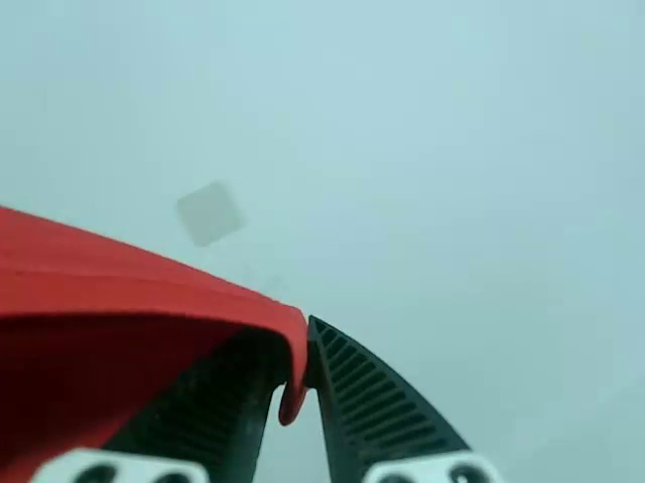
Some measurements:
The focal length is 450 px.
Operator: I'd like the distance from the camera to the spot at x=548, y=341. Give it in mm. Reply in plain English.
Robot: That's 506 mm.
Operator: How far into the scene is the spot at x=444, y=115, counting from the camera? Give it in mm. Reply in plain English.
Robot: Depth: 491 mm.
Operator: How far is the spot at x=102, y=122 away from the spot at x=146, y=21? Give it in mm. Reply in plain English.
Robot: Roughly 115 mm in a straight line.
